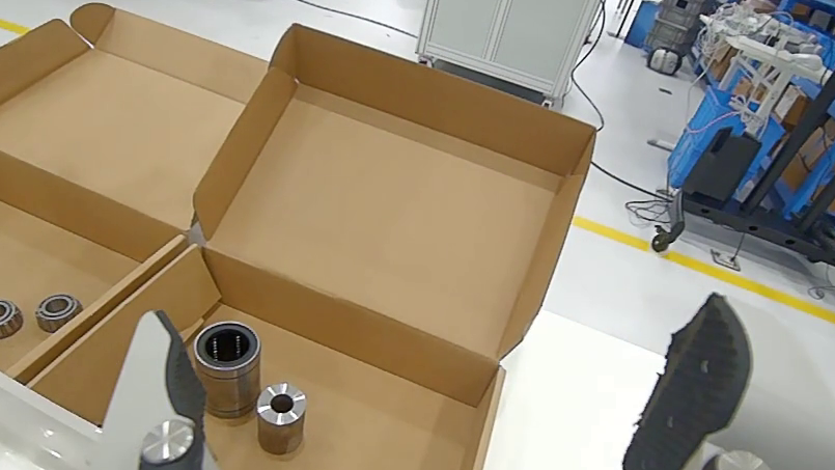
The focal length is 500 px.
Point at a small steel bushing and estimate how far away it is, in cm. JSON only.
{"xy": [282, 415], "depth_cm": 38.9}
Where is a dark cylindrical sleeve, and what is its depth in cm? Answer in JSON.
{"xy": [225, 367], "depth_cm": 38.4}
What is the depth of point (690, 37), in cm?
443.2
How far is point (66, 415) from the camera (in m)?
0.309
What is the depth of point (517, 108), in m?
0.464
